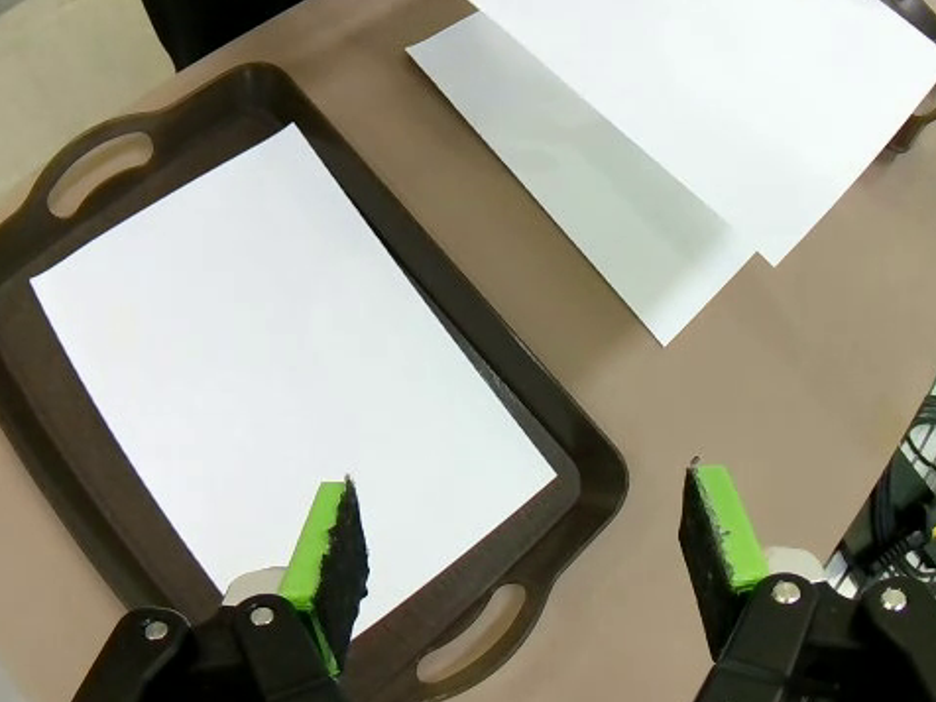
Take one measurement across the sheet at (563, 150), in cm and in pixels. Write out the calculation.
True span ≈ 29.3 cm
Opposite edges: (444, 31), (710, 297)
Span in pixels = √((710 - 444)² + (297 - 31)²) = 376 px
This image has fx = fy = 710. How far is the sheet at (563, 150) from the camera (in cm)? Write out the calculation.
Distance = focal length × true span / span in pixels = 710 × 29.3 / 376 = 55.3 cm
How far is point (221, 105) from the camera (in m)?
0.460
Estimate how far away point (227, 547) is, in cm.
37.9
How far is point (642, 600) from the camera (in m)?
0.434
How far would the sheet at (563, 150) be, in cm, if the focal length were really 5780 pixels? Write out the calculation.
Distance = focal length × true span / span in pixels = 5780 × 29.3 / 376 = 450.4 cm
